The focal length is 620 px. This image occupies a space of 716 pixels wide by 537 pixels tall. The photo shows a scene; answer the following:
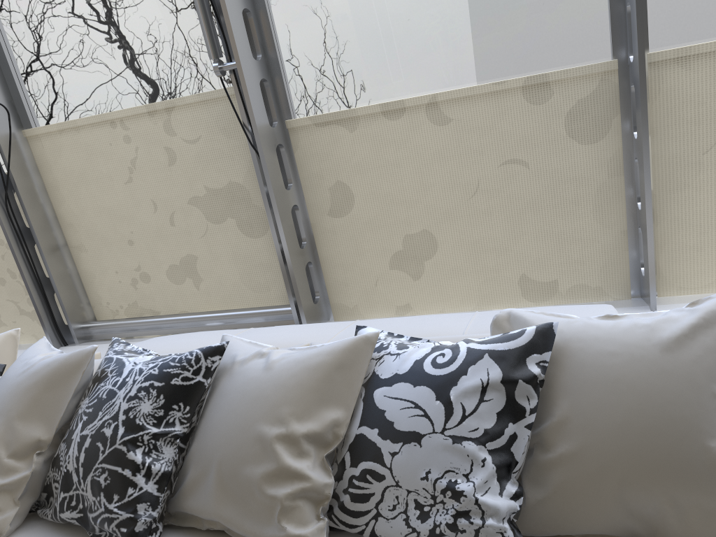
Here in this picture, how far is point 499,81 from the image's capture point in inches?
101

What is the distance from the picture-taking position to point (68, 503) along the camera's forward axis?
1.64 m

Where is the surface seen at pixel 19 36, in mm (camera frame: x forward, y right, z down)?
(3140, -1716, -1174)

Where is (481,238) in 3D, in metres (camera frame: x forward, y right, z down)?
(2.86, 0.57, -0.14)

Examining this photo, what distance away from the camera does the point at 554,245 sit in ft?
9.13

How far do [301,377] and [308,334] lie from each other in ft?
2.09

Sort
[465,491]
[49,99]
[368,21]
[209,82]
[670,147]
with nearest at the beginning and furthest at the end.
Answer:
[465,491] → [670,147] → [368,21] → [209,82] → [49,99]

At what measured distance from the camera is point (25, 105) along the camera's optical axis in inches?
128

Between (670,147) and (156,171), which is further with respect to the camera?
(156,171)

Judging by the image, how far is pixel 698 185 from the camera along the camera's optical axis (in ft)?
8.33

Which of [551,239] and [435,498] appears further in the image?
[551,239]

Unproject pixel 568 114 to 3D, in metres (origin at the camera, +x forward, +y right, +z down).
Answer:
(2.56, 0.87, -0.64)

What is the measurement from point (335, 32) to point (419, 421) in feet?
6.41

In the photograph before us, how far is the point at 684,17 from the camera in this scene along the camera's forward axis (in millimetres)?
2385

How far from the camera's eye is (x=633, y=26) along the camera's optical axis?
7.39ft

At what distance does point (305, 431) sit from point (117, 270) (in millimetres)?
2361

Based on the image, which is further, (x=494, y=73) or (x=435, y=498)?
(x=494, y=73)

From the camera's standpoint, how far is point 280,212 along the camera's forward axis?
2.82m

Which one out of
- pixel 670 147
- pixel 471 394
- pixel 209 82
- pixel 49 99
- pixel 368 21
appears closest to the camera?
pixel 471 394

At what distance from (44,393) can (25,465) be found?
20cm

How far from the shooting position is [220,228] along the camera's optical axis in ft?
10.5

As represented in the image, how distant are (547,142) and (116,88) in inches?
82.9

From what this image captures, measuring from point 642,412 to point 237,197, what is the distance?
7.41 ft
